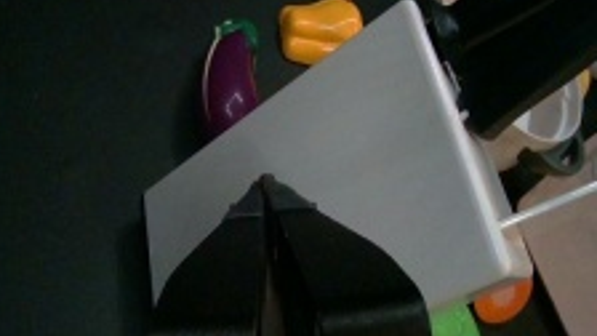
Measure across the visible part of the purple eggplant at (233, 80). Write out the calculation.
Physical size ~ 2.8 cm
Opposite edges: (203, 80), (254, 80)
Apparent size = 254 - 203 = 51 px
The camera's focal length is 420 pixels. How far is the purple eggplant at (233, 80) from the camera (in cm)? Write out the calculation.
Distance = focal length * physical size / apparent size = 420 * 2.8 / 51 = 23.1 cm
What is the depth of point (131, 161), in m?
0.23
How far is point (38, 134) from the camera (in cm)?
22.0
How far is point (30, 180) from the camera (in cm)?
21.1
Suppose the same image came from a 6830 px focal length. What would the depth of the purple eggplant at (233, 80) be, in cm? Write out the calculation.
Distance = focal length * physical size / apparent size = 6830 * 2.8 / 51 = 375.0 cm
